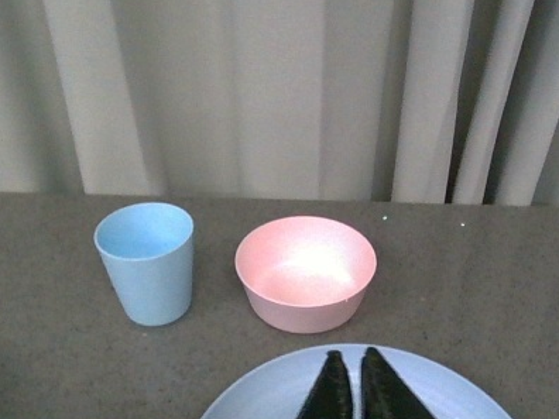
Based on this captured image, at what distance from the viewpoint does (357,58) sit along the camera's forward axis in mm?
555

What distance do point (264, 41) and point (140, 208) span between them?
0.635 ft

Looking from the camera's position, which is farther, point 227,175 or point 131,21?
point 227,175

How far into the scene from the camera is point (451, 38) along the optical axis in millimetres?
511

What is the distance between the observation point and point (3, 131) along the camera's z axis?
61.0 centimetres

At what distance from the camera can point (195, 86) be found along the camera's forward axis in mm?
592

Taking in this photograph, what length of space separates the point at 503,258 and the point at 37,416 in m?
0.43

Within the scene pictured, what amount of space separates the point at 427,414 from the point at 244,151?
1.783 ft

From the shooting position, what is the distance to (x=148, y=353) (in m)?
0.44

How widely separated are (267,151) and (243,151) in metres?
0.03

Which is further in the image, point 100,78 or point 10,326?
point 100,78

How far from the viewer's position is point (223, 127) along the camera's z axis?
0.62m

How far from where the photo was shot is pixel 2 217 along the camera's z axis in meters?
0.61

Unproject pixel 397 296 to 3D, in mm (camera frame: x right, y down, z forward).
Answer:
(105, 78, 495)

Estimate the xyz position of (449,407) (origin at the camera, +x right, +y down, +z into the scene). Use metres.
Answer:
(0.118, 0.137, 0.376)

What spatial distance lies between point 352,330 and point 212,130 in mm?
280

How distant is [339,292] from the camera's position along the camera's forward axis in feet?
1.62

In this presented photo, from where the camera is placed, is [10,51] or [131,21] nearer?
[131,21]

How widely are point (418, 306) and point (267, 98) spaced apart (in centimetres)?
25.0

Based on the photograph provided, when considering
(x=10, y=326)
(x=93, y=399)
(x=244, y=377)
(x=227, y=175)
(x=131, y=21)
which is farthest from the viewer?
(x=227, y=175)

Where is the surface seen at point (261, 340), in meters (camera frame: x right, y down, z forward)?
(-0.014, 0.107, 0.453)

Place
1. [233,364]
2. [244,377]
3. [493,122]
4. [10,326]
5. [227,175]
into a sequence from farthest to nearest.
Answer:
[227,175]
[493,122]
[10,326]
[233,364]
[244,377]

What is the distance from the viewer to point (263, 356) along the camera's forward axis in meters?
0.44
